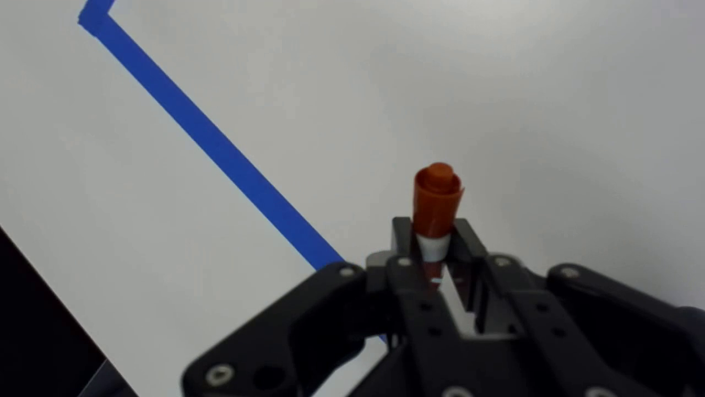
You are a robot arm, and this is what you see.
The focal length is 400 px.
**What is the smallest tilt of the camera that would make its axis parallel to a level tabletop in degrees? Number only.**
69

